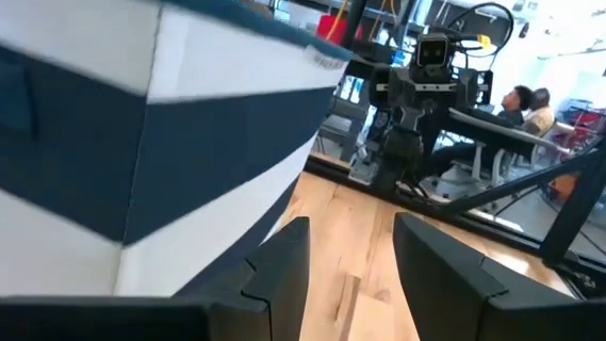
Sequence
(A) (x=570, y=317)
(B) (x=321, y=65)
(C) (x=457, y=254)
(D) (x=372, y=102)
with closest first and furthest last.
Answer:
(A) (x=570, y=317) → (C) (x=457, y=254) → (B) (x=321, y=65) → (D) (x=372, y=102)

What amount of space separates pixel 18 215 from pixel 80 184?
4.5 cm

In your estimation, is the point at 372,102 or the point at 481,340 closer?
the point at 481,340

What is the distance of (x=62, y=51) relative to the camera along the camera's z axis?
0.124m

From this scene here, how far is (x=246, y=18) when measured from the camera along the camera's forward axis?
0.504 ft

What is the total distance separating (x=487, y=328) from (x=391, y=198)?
0.650m

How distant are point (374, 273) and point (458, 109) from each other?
0.971ft

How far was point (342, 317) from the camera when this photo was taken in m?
0.355

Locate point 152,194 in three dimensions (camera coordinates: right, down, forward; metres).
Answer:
(-0.065, 0.010, 0.152)

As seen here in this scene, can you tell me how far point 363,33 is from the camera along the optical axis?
3.580 feet

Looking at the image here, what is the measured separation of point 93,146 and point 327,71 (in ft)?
0.738

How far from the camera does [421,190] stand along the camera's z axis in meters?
0.719

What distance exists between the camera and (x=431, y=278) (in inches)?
3.04

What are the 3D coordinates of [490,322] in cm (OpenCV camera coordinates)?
(3.2, 2.6, 5.6)

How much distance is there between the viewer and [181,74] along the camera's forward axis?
0.434 feet

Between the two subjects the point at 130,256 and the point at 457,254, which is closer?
the point at 457,254

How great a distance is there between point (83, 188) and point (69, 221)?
0.021 meters

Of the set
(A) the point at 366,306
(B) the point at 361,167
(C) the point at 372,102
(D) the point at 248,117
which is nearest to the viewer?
(D) the point at 248,117

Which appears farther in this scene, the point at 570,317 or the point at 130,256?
the point at 130,256

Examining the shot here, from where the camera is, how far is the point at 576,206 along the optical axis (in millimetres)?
642

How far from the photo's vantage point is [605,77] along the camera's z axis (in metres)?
2.778

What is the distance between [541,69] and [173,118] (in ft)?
12.500

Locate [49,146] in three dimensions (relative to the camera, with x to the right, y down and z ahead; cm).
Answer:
(-10.2, -1.0, 14.2)
